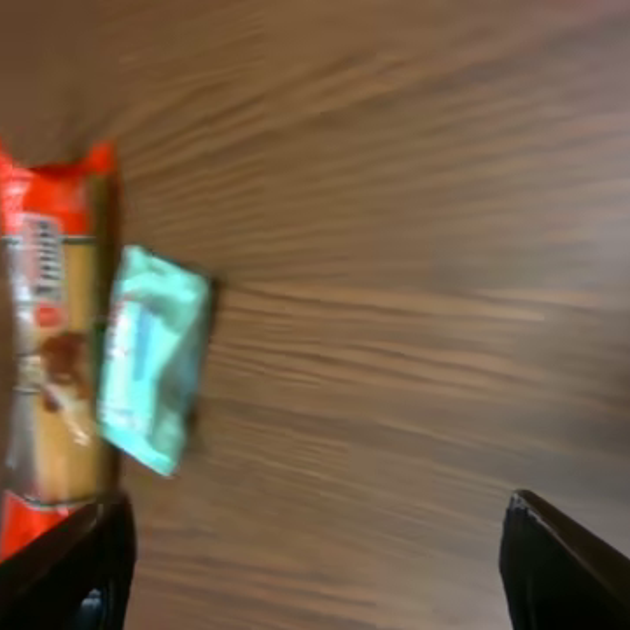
Question: Figure out whether the teal packet located at x=163, y=294 lies left or right of the hand.
Answer: Left

Question: what depth is the teal packet located at x=163, y=294 at
(Unit: millimeters)
Answer: 344 mm

